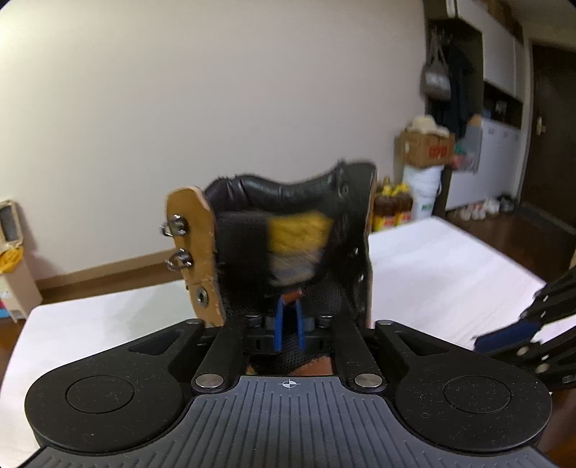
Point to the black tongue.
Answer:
(246, 252)

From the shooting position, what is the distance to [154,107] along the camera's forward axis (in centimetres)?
117.8

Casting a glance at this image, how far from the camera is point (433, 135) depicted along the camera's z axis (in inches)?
65.73

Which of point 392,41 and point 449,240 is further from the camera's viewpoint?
point 392,41

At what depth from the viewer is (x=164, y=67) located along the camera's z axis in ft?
3.58

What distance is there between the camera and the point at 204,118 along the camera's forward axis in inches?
52.00

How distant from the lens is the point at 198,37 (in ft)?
3.54

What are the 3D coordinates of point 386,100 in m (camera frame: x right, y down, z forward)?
(0.724, -0.988, 1.693)

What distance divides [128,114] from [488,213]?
9.773 feet

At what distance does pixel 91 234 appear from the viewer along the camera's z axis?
4.337 feet

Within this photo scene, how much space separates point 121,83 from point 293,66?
964mm

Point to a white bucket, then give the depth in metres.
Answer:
(425, 191), 1.859 metres

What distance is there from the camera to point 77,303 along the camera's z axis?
1.020ft

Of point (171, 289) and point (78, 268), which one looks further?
point (78, 268)

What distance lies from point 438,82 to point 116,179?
2.34 m

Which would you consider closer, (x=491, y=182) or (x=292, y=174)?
(x=292, y=174)

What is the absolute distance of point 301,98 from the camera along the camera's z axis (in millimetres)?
1474

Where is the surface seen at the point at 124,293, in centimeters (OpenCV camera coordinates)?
(-23.3, 8.1, 33.8)

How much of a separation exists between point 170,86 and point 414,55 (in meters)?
1.79

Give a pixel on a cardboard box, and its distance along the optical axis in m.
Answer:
[428, 148], 1.690 m
